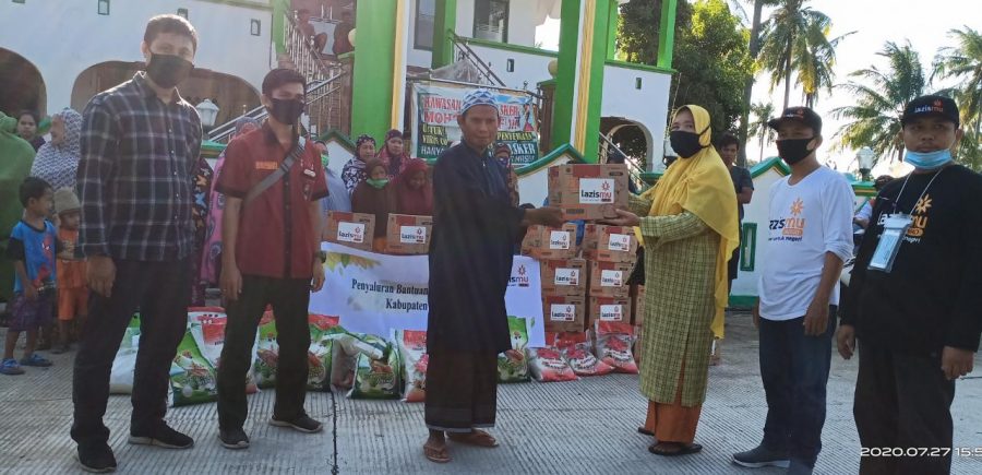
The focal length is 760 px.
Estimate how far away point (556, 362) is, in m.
5.80
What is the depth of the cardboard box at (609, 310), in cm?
633.6
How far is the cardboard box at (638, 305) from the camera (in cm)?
662.5
